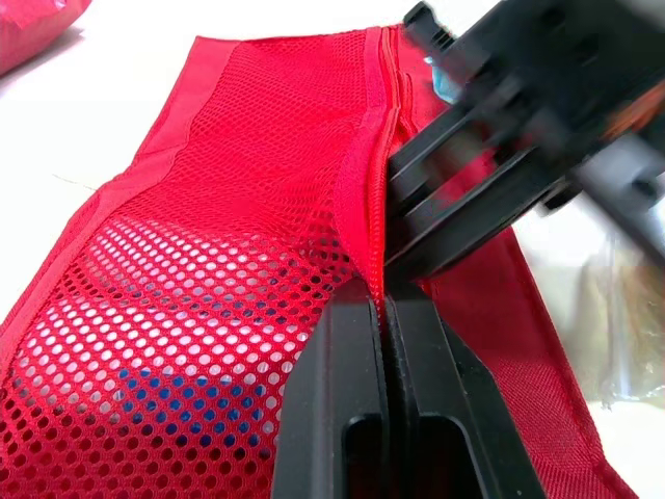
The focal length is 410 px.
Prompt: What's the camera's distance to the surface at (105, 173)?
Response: 0.197 m

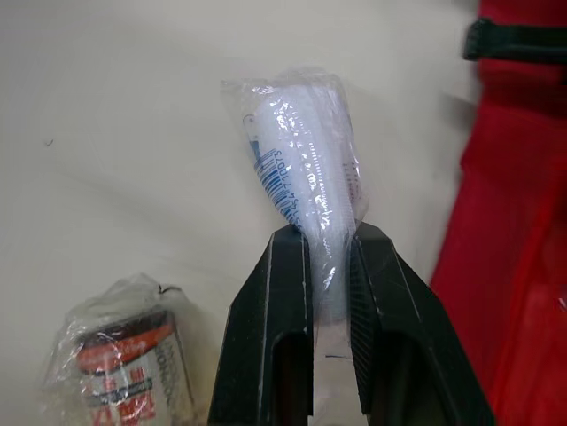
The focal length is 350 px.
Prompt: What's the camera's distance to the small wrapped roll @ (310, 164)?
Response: 0.092 m

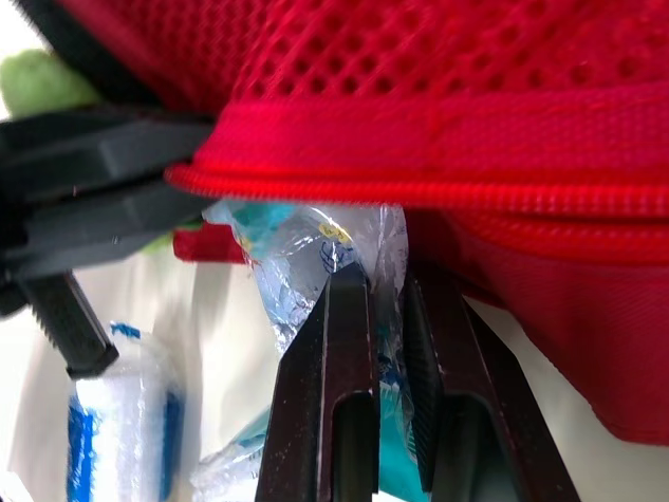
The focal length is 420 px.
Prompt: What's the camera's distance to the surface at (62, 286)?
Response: 0.129 m

